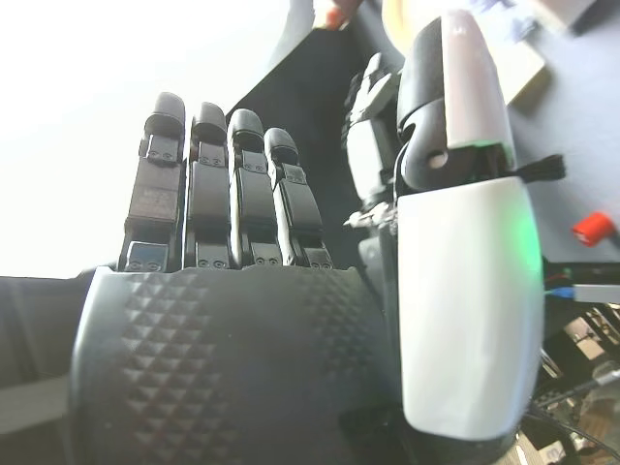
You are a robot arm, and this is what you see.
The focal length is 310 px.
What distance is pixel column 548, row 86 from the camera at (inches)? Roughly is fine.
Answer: Looks like 10 inches.
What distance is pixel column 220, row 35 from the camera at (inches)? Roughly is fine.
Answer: Looks like 18 inches.
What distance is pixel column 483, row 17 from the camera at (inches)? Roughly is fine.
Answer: Looks like 10 inches.
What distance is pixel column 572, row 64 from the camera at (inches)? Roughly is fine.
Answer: Looks like 9 inches.
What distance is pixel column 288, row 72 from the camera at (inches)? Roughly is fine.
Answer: Looks like 22 inches.
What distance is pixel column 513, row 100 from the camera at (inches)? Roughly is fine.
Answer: Looks like 13 inches.
